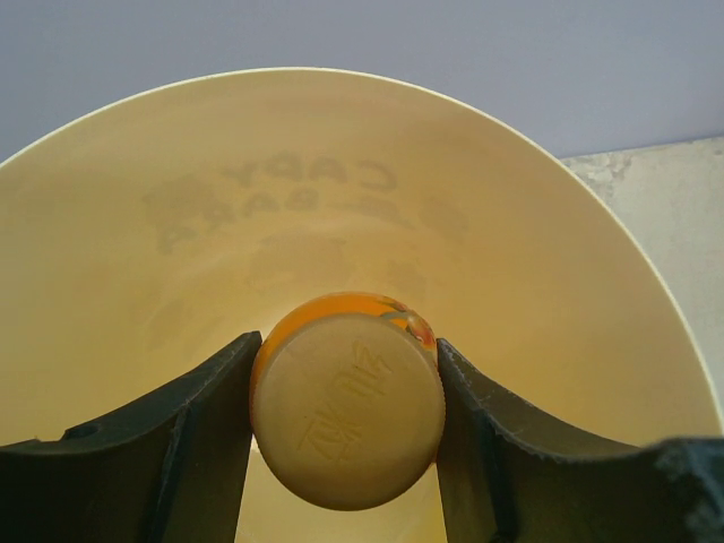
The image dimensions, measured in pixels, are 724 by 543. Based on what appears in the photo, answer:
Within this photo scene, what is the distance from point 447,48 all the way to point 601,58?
125 mm

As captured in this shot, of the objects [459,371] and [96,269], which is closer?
[459,371]

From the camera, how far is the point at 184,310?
26.5 cm

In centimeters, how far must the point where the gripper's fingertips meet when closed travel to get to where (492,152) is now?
8.6

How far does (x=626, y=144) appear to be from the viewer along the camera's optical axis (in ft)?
1.43

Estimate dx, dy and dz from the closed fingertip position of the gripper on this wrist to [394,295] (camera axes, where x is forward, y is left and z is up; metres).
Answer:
(0.164, -0.026, 0.010)

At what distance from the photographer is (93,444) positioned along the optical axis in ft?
0.21

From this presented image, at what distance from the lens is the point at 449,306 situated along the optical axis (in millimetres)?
269

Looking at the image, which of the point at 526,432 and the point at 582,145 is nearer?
the point at 526,432

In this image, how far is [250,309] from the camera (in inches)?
12.73

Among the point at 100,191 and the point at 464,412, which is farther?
the point at 100,191

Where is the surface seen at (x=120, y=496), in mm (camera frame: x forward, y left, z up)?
(61, 35, -31)

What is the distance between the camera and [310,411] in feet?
0.33

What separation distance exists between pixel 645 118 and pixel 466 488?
0.43m

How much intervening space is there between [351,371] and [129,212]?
131mm

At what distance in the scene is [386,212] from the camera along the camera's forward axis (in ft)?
0.73

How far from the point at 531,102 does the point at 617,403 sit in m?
0.28

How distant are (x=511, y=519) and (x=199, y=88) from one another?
152 mm

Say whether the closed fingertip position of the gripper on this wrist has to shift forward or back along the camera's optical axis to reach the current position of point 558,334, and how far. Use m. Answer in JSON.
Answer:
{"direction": "forward", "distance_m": 0.026}

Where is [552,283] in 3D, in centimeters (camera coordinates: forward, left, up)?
(17.0, -7.1, -0.3)

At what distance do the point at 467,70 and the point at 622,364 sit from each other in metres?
0.24

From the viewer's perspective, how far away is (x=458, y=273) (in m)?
0.24

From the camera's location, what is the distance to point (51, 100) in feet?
0.90

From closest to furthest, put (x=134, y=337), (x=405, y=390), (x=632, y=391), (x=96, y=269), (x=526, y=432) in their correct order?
(x=526, y=432)
(x=405, y=390)
(x=632, y=391)
(x=96, y=269)
(x=134, y=337)

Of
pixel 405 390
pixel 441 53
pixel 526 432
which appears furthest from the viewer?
pixel 441 53

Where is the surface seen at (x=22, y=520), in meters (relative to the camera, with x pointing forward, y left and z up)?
(0.048, 0.038, -0.027)

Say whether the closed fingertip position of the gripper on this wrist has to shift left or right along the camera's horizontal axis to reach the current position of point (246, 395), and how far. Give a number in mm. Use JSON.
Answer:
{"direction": "left", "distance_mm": 26}
